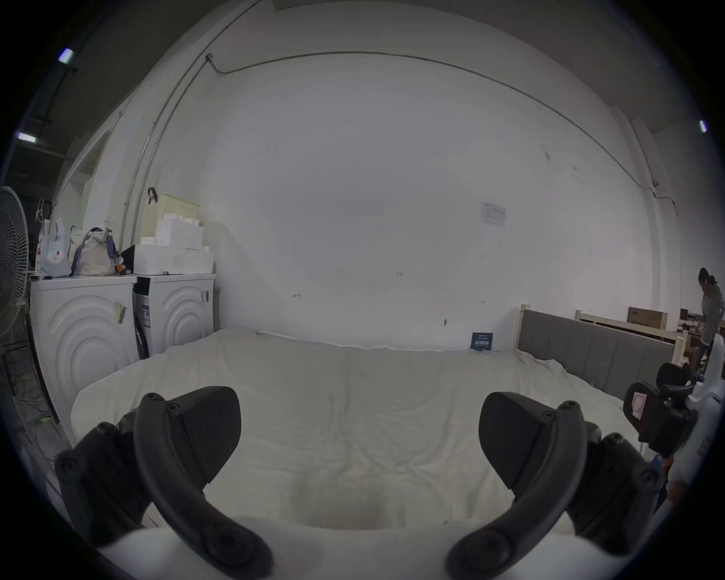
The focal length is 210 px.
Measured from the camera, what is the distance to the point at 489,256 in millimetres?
1320

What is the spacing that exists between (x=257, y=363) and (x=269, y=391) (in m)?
0.220

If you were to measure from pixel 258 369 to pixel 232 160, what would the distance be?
158.9 centimetres

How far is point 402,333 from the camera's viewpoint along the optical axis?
134.7 centimetres

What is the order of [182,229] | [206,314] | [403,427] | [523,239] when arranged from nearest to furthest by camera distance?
[403,427] < [182,229] < [206,314] < [523,239]

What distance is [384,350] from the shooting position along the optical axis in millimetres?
1191

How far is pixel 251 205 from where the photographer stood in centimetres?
132.0

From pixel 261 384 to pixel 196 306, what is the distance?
31.85 inches

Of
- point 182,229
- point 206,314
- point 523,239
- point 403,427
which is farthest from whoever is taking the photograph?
point 523,239

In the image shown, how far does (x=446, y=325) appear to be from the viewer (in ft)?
4.412

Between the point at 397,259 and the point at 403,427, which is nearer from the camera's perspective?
the point at 403,427

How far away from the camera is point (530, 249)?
51.64 inches

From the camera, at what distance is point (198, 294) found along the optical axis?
1.064 meters

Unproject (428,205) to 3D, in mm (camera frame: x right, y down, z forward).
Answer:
(431, -563, 1307)

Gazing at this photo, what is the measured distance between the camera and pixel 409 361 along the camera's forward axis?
1043mm

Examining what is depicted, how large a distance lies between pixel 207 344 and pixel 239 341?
184mm

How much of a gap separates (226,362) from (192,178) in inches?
65.96

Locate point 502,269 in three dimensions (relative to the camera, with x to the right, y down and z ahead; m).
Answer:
(0.995, -0.151, 1.323)

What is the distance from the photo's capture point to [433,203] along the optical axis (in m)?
1.305

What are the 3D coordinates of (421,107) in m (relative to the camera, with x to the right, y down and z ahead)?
(0.465, -1.457, 1.247)

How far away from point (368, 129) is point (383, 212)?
674mm

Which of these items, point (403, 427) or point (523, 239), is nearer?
point (403, 427)

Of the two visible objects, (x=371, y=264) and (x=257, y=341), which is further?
(x=371, y=264)
